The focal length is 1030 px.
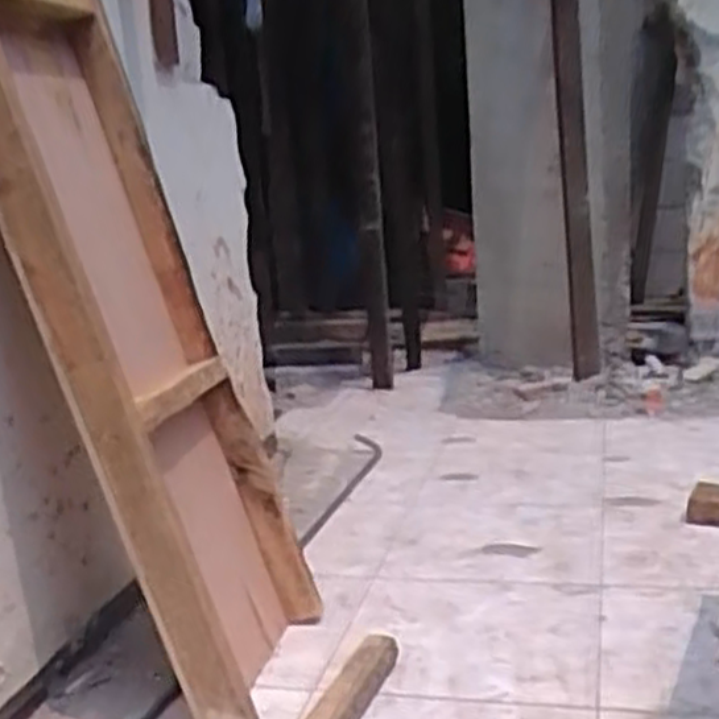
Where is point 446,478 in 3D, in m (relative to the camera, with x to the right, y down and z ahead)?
(0.213, 0.292, 2.523)

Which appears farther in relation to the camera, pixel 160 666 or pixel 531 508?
pixel 531 508

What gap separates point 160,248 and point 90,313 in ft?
1.26

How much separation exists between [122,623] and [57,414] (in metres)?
0.43

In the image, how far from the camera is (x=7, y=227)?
1.27 m

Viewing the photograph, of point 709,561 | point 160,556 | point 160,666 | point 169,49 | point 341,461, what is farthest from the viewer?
point 341,461

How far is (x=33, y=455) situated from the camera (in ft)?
4.79

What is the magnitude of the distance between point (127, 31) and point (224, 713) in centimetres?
137.3

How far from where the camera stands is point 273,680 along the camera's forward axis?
5.128 feet

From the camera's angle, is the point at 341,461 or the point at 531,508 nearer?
the point at 531,508

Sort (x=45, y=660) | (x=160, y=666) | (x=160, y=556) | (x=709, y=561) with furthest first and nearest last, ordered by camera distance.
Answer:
(x=709, y=561) → (x=160, y=666) → (x=45, y=660) → (x=160, y=556)

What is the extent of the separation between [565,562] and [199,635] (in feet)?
2.74

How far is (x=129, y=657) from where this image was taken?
1646 mm

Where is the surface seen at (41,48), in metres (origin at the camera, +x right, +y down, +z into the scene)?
(-0.469, -0.459, 1.508)

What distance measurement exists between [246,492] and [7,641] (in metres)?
0.47

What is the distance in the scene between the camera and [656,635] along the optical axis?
160.5 centimetres

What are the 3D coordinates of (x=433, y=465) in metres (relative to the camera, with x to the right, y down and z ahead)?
(0.188, 0.270, 2.623)

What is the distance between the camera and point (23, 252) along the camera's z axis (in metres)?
1.26

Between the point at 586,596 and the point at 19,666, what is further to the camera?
the point at 586,596

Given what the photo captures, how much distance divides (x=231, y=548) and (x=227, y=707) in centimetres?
29.5

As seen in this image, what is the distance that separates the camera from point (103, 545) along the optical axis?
168.6 centimetres

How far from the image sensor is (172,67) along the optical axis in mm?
2273

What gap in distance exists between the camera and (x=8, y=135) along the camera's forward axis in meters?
1.27
